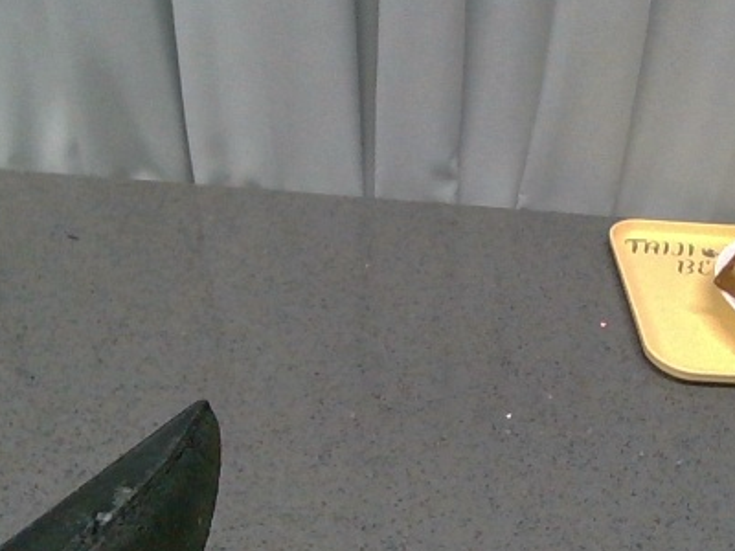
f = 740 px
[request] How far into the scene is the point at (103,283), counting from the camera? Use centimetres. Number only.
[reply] 61.8
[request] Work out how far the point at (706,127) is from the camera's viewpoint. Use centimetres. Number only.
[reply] 65.3
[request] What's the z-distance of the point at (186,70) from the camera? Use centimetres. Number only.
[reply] 71.5
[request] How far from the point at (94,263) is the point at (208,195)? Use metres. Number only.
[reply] 0.153
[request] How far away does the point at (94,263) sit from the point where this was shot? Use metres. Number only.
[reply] 0.647
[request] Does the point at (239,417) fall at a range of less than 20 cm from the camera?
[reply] no
